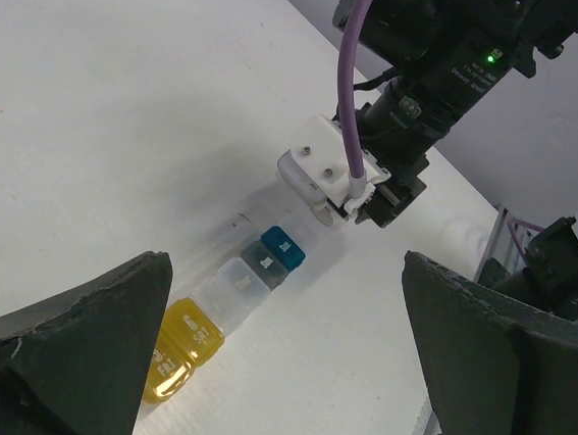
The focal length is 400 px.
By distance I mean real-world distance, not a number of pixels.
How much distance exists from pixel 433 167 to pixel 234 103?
1.215 ft

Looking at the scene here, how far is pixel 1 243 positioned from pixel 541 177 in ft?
2.55

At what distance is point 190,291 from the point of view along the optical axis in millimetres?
297

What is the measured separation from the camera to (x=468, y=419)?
0.10m

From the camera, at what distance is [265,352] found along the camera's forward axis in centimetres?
30.1

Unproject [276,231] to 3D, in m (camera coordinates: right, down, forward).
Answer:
(-0.011, 0.012, 0.349)

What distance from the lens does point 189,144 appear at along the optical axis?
38.7 centimetres

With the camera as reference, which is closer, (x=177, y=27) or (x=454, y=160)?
(x=177, y=27)

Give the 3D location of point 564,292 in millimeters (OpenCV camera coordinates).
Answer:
(297, 81, 431)

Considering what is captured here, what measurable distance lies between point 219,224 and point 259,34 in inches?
15.37

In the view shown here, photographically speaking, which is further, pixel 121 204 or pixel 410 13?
pixel 121 204

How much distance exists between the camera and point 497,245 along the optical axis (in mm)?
634

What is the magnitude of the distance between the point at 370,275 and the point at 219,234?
170 millimetres

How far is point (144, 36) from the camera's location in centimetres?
45.0

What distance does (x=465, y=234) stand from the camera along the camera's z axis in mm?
594

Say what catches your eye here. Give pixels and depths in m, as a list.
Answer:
- containers (238, 295): 0.288 m

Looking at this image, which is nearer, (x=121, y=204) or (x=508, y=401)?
(x=508, y=401)

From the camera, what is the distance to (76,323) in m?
0.09
